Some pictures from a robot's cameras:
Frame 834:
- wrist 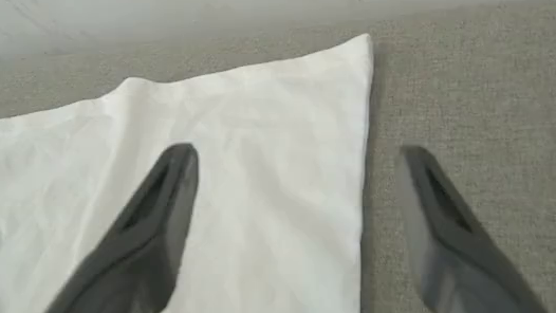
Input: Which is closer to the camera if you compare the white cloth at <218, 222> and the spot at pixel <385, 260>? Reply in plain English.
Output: Of the white cloth at <218, 222> and the spot at pixel <385, 260>, the lower depth value goes to the spot at pixel <385, 260>.
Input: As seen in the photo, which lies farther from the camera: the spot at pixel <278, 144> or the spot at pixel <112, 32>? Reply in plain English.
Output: Seen from the camera, of the spot at pixel <278, 144> and the spot at pixel <112, 32> the further one is the spot at pixel <112, 32>.
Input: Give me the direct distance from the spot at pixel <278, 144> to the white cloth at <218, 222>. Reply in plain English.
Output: A string stretched from the spot at pixel <278, 144> to the white cloth at <218, 222> would measure 54 millimetres.
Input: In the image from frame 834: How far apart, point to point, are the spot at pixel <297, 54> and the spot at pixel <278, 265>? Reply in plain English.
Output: The vector from the spot at pixel <297, 54> to the spot at pixel <278, 265> has a length of 154 millimetres.
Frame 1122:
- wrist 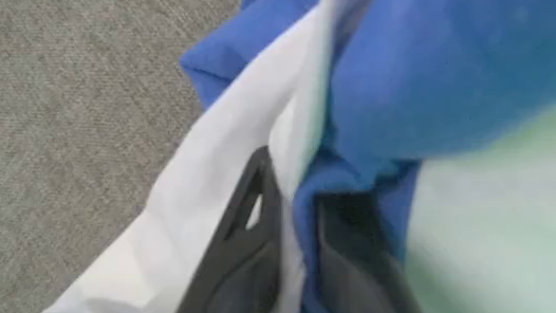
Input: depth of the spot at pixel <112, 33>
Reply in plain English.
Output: The z-distance from the camera to the spot at pixel <112, 33> is 139 millimetres.
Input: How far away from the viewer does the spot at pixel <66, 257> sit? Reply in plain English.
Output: The camera is separated from the spot at pixel <66, 257> by 153 millimetres.
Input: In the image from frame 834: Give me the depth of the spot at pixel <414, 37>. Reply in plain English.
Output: The distance between the lens and the spot at pixel <414, 37> is 322 millimetres.
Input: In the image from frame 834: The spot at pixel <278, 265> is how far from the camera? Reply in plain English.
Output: The camera is separated from the spot at pixel <278, 265> by 246 millimetres.
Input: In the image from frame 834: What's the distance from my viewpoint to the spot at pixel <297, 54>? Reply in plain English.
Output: The range from the camera to the spot at pixel <297, 54> is 344 millimetres.
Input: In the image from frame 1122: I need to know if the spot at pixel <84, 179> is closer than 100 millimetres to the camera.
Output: No.
